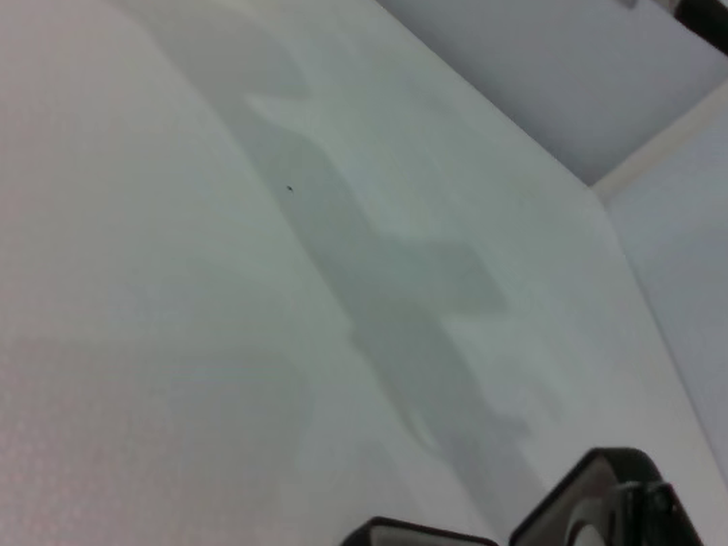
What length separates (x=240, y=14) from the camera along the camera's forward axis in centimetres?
40.5

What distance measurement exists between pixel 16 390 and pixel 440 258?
242 mm

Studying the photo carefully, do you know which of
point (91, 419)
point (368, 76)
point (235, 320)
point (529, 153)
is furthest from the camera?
point (529, 153)

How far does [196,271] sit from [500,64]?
0.409 m

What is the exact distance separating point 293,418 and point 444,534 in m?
0.059

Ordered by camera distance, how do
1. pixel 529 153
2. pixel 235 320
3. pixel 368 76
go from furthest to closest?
pixel 529 153 → pixel 368 76 → pixel 235 320

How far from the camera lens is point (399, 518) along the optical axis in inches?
10.42

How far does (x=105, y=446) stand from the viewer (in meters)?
0.202

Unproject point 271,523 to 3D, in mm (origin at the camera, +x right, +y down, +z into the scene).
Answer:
(-25, 69, 225)

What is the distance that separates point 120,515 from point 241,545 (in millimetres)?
35

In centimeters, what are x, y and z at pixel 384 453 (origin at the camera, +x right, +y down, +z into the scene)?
(0.7, 6.2, 27.9)

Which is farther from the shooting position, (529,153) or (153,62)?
(529,153)

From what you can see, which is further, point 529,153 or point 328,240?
point 529,153

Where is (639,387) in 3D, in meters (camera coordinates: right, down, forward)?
(0.165, 0.069, 0.489)

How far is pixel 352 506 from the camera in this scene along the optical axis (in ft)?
0.826

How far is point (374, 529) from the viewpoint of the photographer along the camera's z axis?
0.233m

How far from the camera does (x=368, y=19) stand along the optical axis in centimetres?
54.6

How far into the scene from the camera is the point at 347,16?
1.700ft

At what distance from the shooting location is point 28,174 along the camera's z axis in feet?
0.780

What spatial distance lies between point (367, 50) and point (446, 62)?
11.4 centimetres

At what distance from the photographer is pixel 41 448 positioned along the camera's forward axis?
0.620ft

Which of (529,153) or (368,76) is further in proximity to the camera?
(529,153)

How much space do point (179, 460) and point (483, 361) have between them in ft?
0.609
